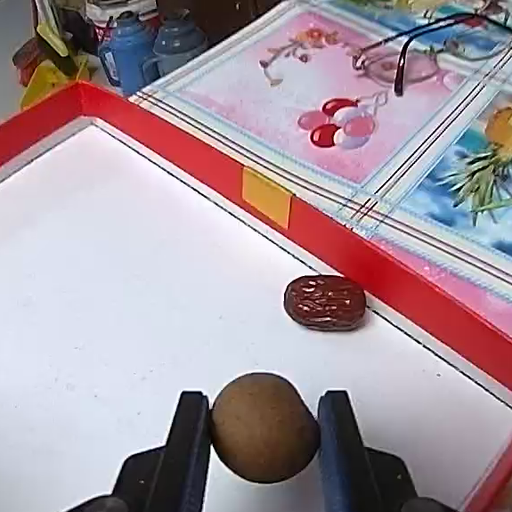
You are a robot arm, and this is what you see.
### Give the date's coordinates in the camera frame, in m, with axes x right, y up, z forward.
[0.022, -0.010, 0.182]

